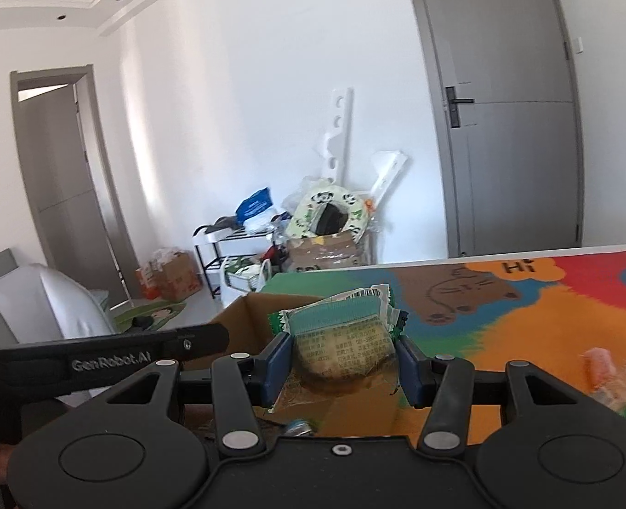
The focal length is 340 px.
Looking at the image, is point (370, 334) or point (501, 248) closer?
point (370, 334)

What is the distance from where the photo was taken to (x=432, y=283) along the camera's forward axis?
0.497m

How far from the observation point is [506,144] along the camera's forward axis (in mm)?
1604

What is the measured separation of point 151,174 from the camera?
8.013ft

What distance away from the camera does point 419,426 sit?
10.20 inches

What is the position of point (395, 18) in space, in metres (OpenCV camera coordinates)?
(0.426, -1.303, 1.527)

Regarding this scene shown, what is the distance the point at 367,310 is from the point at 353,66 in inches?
75.26

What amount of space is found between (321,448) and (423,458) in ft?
0.061

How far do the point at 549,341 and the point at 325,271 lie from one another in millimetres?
404

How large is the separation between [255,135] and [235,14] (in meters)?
0.848

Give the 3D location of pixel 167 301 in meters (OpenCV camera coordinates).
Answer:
(-1.148, 0.365, 2.522)

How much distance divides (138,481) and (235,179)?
2.291 metres

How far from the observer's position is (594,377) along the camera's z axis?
21.9 cm

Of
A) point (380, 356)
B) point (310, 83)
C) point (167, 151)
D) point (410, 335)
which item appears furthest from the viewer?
point (167, 151)

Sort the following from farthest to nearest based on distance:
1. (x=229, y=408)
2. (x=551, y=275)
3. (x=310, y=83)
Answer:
(x=310, y=83), (x=551, y=275), (x=229, y=408)

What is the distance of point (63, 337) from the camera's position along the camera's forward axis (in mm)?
670

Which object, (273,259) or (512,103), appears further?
(273,259)

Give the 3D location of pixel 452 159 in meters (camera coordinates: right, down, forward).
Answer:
(0.758, -0.530, 1.740)

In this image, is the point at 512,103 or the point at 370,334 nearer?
the point at 370,334

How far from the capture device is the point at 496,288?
17.14 inches

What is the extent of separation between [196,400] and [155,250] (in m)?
2.922

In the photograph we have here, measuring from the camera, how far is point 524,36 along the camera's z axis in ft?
4.358

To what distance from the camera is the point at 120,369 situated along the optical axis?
11.9 cm
